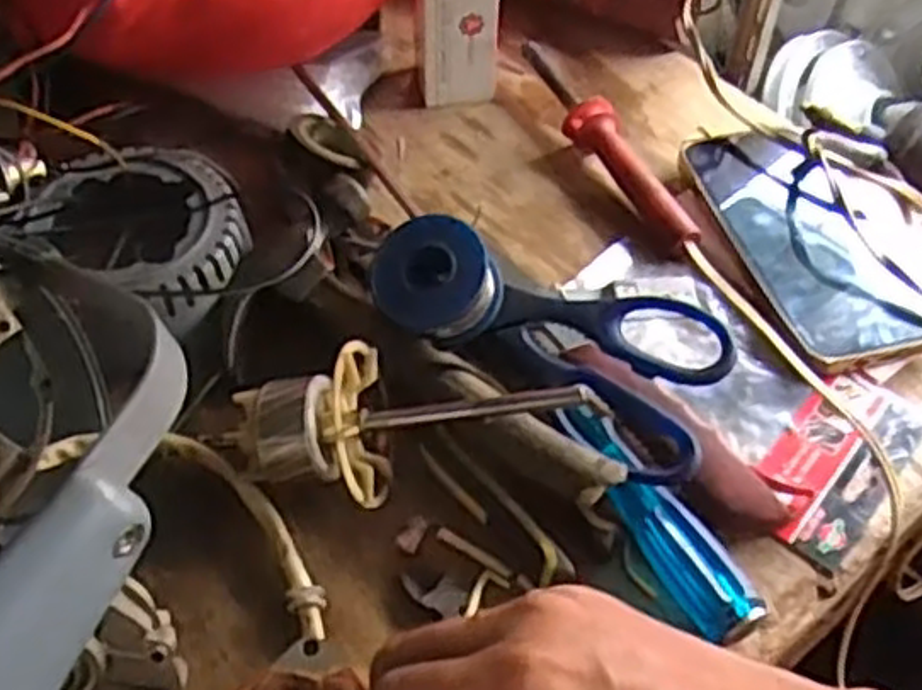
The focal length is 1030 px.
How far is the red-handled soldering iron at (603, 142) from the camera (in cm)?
59.0
